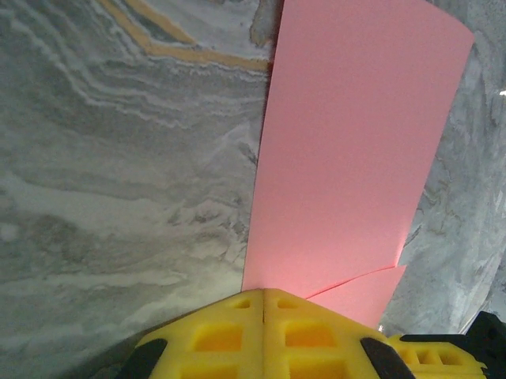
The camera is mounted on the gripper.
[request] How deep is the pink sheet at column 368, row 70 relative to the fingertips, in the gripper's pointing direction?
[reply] approximately 29 mm
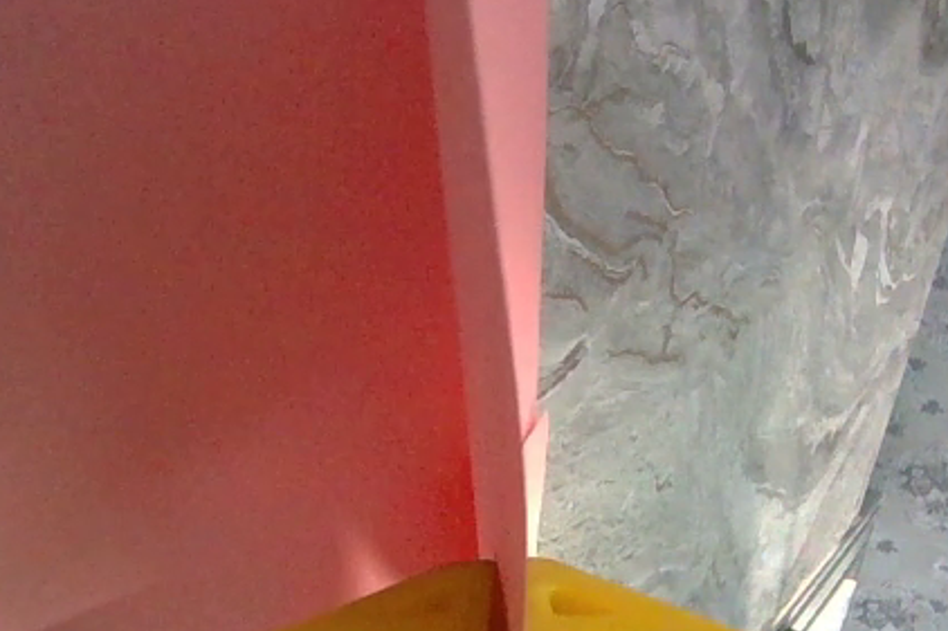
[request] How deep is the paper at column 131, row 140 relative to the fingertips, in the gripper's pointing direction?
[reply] approximately 13 mm
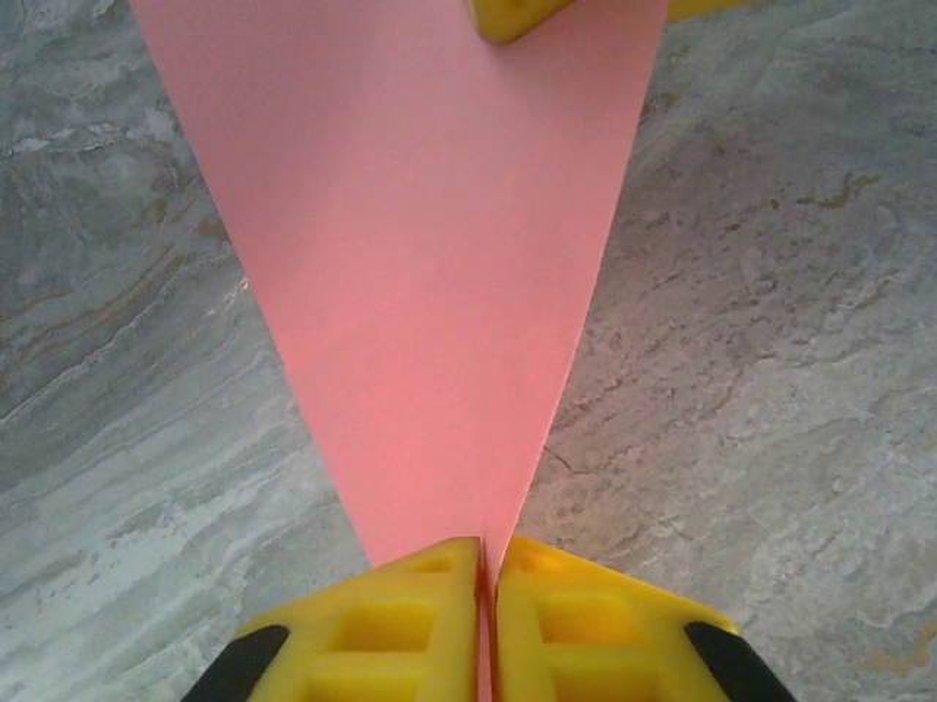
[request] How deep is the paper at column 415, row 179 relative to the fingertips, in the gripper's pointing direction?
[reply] approximately 57 mm
